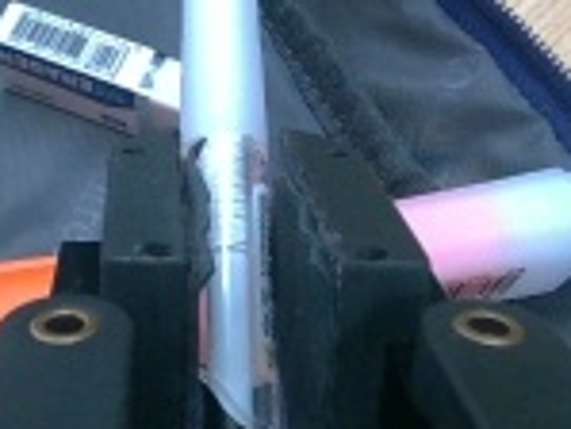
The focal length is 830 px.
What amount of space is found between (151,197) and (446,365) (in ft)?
0.129

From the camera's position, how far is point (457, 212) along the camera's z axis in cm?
13.5

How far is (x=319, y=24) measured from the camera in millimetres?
176

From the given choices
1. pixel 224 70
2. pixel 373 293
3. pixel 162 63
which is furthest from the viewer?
pixel 162 63

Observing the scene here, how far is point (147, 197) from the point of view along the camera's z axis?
9.5cm

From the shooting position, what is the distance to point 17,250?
0.498 ft

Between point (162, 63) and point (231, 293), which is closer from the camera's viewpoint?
point (231, 293)

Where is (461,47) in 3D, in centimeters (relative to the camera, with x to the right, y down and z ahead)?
(3.3, -3.2, 16.7)

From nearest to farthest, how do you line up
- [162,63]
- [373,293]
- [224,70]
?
[373,293], [224,70], [162,63]

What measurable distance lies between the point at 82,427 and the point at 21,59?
4.29 inches

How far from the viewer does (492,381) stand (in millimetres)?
71

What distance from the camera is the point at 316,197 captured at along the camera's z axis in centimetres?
9.6

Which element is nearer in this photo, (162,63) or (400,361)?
(400,361)

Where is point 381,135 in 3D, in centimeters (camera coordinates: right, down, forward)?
(1.8, -1.5, 16.6)

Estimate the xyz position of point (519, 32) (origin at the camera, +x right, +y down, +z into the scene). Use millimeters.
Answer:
(43, -34, 162)

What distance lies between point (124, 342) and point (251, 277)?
0.031 metres

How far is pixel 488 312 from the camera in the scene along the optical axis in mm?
82

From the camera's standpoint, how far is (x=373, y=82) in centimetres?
17.2

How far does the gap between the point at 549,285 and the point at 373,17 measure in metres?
0.065

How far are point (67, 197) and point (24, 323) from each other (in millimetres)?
87

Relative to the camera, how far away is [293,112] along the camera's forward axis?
169 mm

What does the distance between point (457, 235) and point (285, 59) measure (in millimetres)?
59
